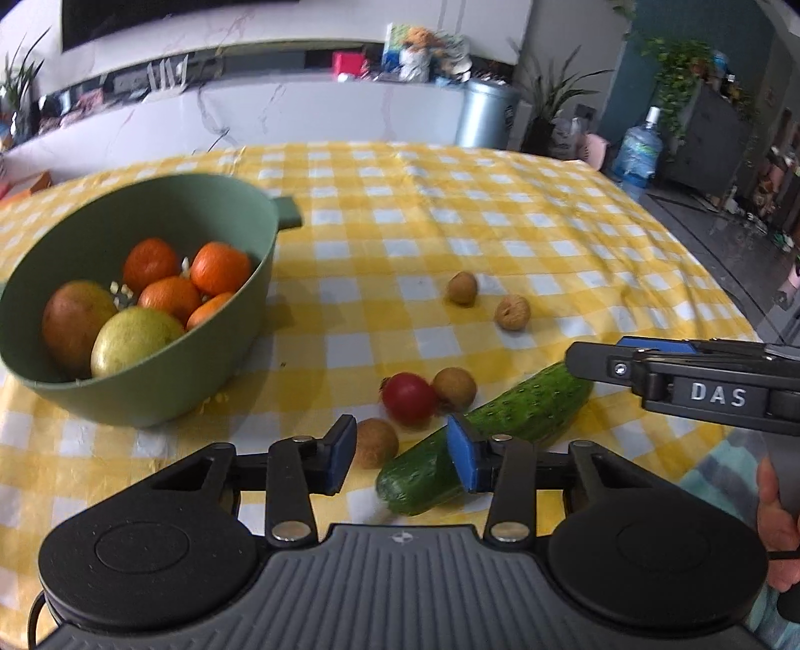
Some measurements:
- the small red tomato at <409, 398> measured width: 0.029 meters
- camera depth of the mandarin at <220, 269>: 0.220 meters
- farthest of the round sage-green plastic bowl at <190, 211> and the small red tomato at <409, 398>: the round sage-green plastic bowl
